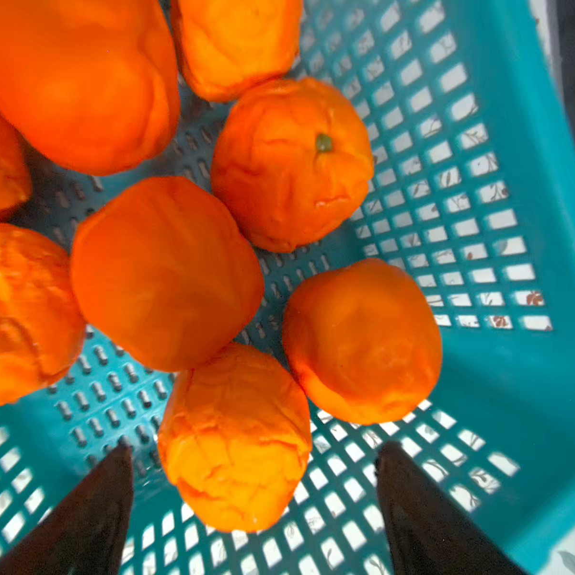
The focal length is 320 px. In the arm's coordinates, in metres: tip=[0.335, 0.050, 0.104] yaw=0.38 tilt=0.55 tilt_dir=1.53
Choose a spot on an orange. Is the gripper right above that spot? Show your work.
Orange: at (234, 440)
Where the gripper would land: (245, 429)
Gap right in the image ≈ -0.005 m
Gap up in the image ≈ -0.004 m
Image right, in the arm's axes = (cos(yaw), sin(yaw)) = (cos(0.38), sin(0.38)) = (0.929, 0.371)
Image up, in the arm's axes = (-sin(yaw), cos(yaw)) = (-0.371, 0.929)
Move = gap right · image right + gap up · image up = -0.005 · (0.929, 0.371) + (-0.004) · (-0.371, 0.929) = (-0.003, -0.006) m
New position = tip + move = (0.335, 0.050) + (-0.003, -0.006) = (0.332, 0.044) m
Length of the move = √((-0.003)² + (-0.006)²) = 0.007 m
Lined up (within 0.02 m)? 0.007 < 0.02, so yes
